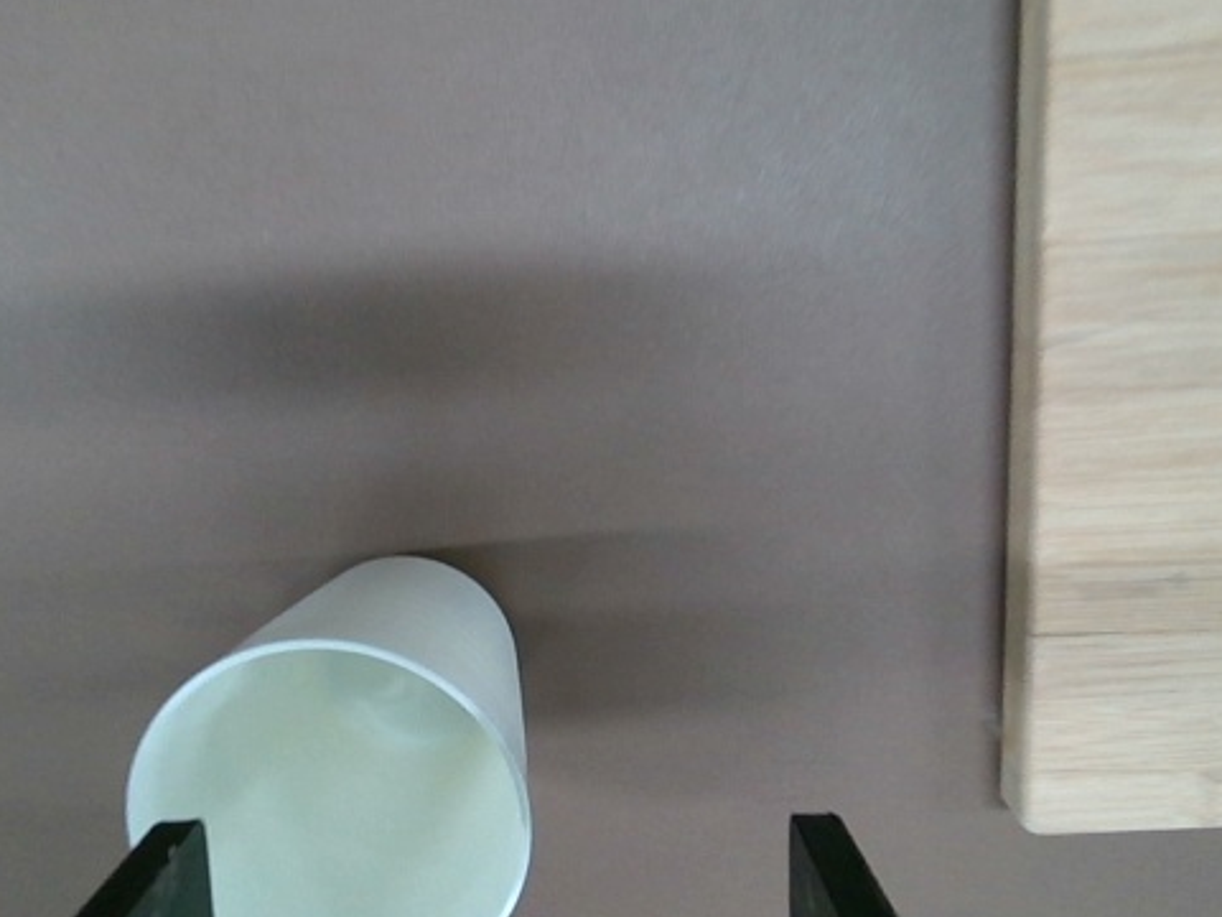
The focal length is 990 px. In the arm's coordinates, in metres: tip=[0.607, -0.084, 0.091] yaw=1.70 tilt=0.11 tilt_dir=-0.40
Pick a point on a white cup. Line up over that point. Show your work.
White cup: at (344, 755)
Where the gripper would land: (509, 771)
Gap right in the image ≈ -0.047 m
Gap up in the image ≈ -0.025 m
Image right, in the arm's axes = (cos(yaw), sin(yaw)) = (cos(1.70), sin(1.70)) = (-0.129, 0.992)
Image up, in the arm's axes = (-sin(yaw), cos(yaw)) = (-0.992, -0.129)
Move = gap right · image right + gap up · image up = -0.047 · (-0.129, 0.992) + (-0.025) · (-0.992, -0.129) = (0.031, -0.043) m
Target = tip + move = (0.607, -0.084) + (0.031, -0.043) = (0.638, -0.127) m
Distance to move = √(0.031² + (-0.043)²) = 0.053 m
Lined up before moving (within 0.02 m)? 0.053 ≥ 0.02, so no
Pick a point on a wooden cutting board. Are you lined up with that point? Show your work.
Wooden cutting board: at (1195, 225)
Where the gripper would land: (509, 771)
Gap right in the image ≈ 0.148 m
Gap up in the image ≈ 0.099 m
Image right, in the arm's axes = (cos(yaw), sin(yaw)) = (cos(1.70), sin(1.70)) = (-0.129, 0.992)
Image up, in the arm's axes = (-sin(yaw), cos(yaw)) = (-0.992, -0.129)
Move = gap right · image right + gap up · image up = 0.148 · (-0.129, 0.992) + 0.099 · (-0.992, -0.129) = (-0.117, 0.134) m
Target = tip + move = (0.607, -0.084) + (-0.117, 0.134) = (0.490, 0.050) m
Distance to move = √((-0.117)² + 0.134²) = 0.178 m
Lined up (within 0.02 m)? 0.178 ≥ 0.02, so no
